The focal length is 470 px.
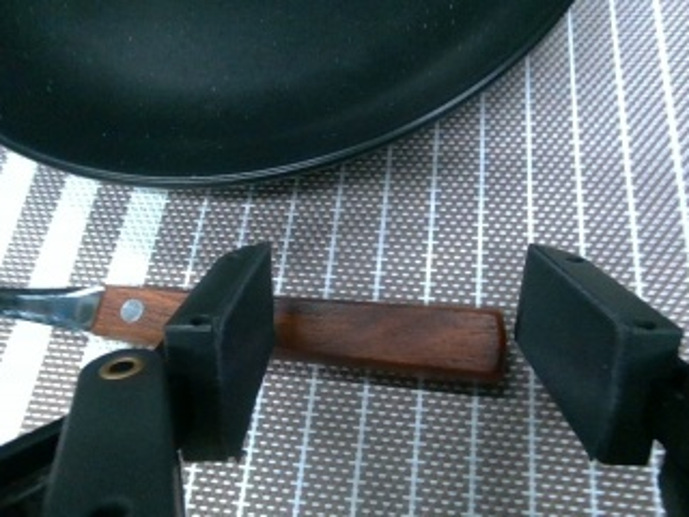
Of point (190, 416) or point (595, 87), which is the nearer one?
point (190, 416)

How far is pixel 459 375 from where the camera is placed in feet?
0.34

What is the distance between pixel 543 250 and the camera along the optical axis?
3.39 inches

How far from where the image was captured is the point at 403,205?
0.415ft

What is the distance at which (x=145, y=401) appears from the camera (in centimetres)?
5.9

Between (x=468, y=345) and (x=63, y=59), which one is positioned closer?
(x=468, y=345)

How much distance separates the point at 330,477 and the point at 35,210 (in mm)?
114

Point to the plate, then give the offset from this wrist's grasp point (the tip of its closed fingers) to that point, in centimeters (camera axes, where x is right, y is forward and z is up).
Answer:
(218, 74), offset (-4.7, 2.5, 6.3)

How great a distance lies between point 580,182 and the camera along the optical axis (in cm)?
12.3

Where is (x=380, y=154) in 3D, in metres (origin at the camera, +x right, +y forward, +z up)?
(0.010, 0.133, 0.030)

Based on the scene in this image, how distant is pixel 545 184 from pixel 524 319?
4.4cm

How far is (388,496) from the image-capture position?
0.10 meters

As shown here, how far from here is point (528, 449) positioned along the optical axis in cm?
10.3

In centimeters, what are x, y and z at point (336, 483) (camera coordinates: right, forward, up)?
(-0.2, 10.5, -5.1)

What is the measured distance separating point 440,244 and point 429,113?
0.03 metres

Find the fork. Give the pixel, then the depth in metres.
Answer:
[369,337], 0.105 metres

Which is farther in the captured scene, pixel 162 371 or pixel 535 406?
pixel 535 406

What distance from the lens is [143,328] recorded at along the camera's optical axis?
0.11 metres

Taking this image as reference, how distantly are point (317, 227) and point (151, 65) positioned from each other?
7.2 cm
